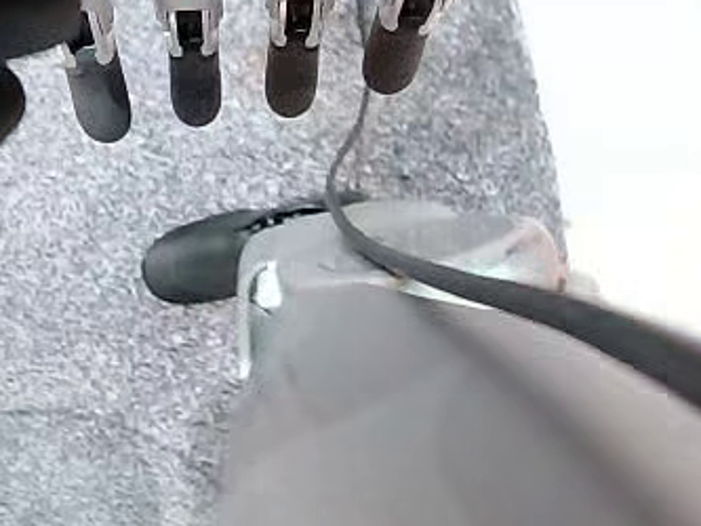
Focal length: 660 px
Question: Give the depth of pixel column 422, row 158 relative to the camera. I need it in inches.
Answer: 22.9

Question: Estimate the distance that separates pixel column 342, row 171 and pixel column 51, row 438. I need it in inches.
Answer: 13.4

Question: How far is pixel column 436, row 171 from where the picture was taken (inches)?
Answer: 23.0

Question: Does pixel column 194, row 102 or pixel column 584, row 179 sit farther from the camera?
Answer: pixel column 584, row 179

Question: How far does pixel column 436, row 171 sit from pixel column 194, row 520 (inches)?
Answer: 14.4

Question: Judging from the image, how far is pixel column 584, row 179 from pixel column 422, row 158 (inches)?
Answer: 5.3

